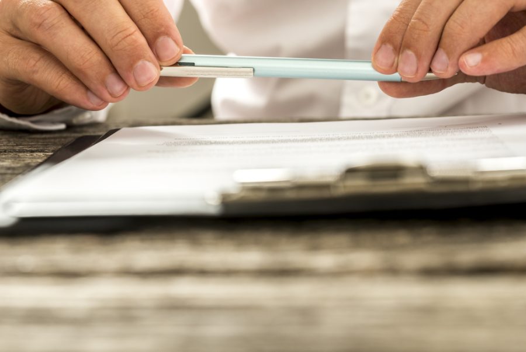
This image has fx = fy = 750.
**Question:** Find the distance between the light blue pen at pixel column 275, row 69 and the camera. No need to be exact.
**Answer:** ~357 millimetres

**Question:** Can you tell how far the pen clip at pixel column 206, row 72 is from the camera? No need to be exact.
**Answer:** ~356 millimetres

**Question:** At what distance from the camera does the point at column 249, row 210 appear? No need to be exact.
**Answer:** ~245 millimetres

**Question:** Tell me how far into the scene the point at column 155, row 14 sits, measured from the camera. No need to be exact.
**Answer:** ~370 millimetres

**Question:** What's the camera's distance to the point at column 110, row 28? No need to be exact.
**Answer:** ~361 millimetres

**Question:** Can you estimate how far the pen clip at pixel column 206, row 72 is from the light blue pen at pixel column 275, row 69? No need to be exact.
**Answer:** ~33 millimetres

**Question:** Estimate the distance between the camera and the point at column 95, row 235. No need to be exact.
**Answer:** ~243 millimetres

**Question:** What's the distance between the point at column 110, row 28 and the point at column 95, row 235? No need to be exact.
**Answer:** ~149 millimetres

